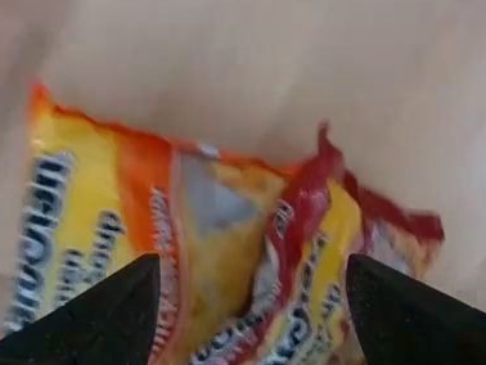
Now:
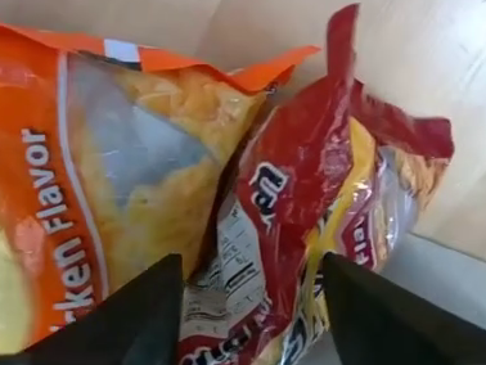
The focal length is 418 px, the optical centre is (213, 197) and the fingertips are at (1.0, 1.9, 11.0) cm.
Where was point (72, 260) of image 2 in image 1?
[168, 273]
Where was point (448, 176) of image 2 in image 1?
[444, 257]
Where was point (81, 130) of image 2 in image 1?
[183, 191]
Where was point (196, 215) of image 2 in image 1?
[248, 259]
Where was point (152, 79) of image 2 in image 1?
[226, 166]
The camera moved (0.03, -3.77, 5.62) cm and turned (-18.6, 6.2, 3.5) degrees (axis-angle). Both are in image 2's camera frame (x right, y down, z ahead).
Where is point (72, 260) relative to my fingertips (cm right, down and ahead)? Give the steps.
In image 1: (168, 273)
Lens distortion: small
Without the rotation = (168, 273) rotated by (18.6, -6.2, -3.5) degrees = (122, 140)
Shift in y = 140 - 260 = -120 px
Pixels from centre = 140 - 197 = -57 px
Depth = (focal length * move down - pixels from centre * move ahead) / shift = (418 * (-3.77) - (-57) * 5.62) / (-120) = (-1575.86 - (-320.34)) / (-120) = -1255.52 / (-120) = 10.5 cm
Right of the camera = (x - centre x) * depth / focal length = (72 - 213) * 10.5 / 418 = -3.5 cm
Down from the camera = (y - centre y) * depth / focal length = (260 - 197) * 10.5 / 418 = 1.6 cm
Offset = (right, down, depth) - fingertips = (-3.5, 1.6, 10.5) - (1.0, 1.9, 11.0) = (-4.5, -0.3, -0.5) cm
Between the fingers? maybe
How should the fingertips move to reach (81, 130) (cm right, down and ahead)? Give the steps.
In image 1: (183, 191)
Lens distortion: small
Without the rotation = (183, 191) rotated by (18.6, -6.2, -3.5) degrees = (129, 52)
Shift in y = 52 - 130 = -78 px
Pixels from centre = 52 - 197 = -145 px
Depth = (focal length * move down - pixels from centre * move ahead) / shift = (418 * (-3.77) - (-145) * 5.62) / (-78) = (-1575.86 - (-814.9)) / (-78) = -760.96 / (-78) = 9.8 cm
Right of the camera = (x - centre x) * depth / focal length = (81 - 213) * 9.8 / 418 = -3.1 cm
Down from the camera = (y - centre y) * depth / focal length = (130 - 197) * 9.8 / 418 = -1.6 cm
Offset = (right, down, depth) - fingertips = (-3.1, -1.6, 9.8) - (1.0, 1.9, 11.0) = (-4.1, -3.5, -1.2) cm
Between the fingers? no
